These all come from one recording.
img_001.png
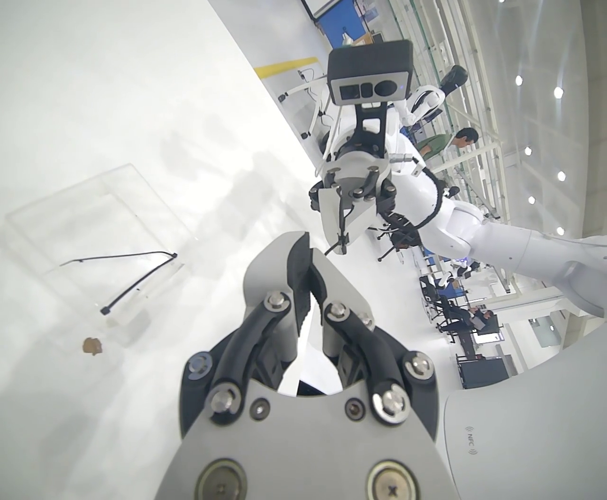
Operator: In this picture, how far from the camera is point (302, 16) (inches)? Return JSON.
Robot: {"value_in": 143.3}
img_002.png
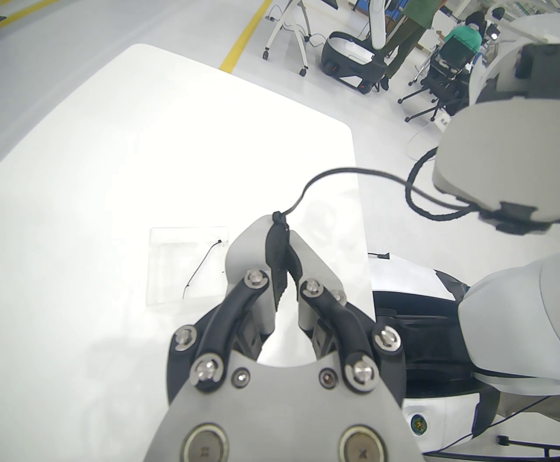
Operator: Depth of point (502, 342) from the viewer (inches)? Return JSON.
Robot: {"value_in": 12.9}
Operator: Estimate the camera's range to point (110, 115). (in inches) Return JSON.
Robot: {"value_in": 13.4}
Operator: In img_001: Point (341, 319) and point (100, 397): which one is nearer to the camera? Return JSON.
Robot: {"value": "point (341, 319)"}
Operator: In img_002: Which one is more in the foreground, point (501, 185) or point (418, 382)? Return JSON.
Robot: {"value": "point (501, 185)"}
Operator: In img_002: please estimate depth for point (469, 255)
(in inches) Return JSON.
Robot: {"value_in": 66.8}
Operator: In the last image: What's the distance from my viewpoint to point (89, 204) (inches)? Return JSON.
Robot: {"value_in": 10.5}
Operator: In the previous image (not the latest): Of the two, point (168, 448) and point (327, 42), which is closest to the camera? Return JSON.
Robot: {"value": "point (168, 448)"}
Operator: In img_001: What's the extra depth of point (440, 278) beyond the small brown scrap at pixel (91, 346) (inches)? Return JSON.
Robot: {"value_in": 183.2}
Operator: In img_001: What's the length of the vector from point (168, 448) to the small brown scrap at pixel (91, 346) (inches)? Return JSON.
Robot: {"value_in": 4.0}
